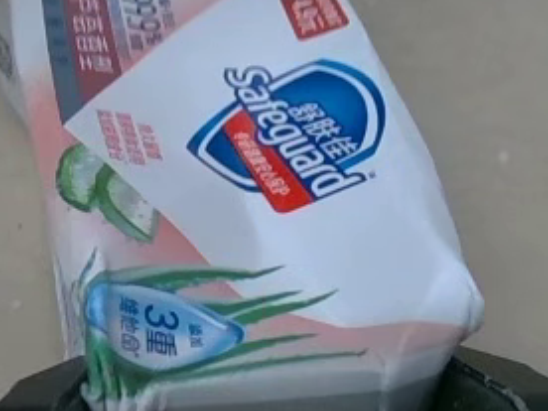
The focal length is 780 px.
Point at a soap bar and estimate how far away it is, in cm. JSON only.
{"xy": [267, 290], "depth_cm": 9.3}
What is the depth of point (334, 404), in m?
0.09
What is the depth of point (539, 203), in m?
0.15
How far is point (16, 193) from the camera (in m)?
0.16
